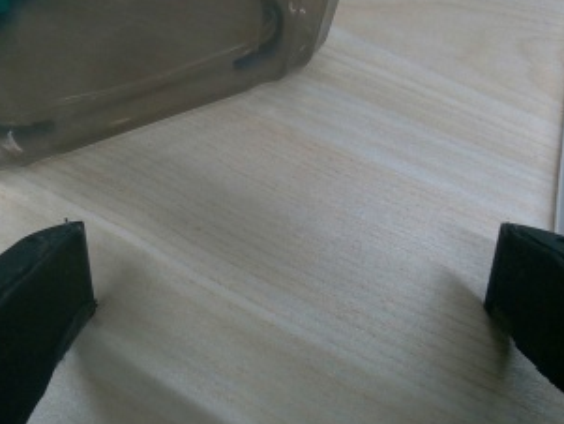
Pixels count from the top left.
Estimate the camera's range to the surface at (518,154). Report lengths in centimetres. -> 12.2 centimeters
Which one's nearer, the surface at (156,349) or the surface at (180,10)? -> the surface at (156,349)
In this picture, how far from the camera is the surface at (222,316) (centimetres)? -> 9.7 centimeters
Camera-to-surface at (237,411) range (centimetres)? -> 8.8 centimeters
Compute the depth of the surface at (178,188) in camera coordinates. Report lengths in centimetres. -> 11.1 centimeters
